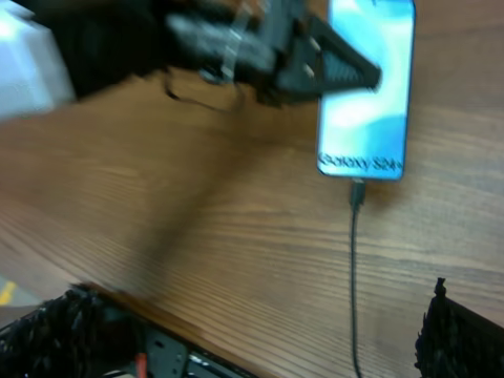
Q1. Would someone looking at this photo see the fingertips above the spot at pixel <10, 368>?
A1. Yes.

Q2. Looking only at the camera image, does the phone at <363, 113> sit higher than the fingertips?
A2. Yes.

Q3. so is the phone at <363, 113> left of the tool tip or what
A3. No.

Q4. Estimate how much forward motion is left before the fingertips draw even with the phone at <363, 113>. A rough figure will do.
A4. Estimated 0.23 m.

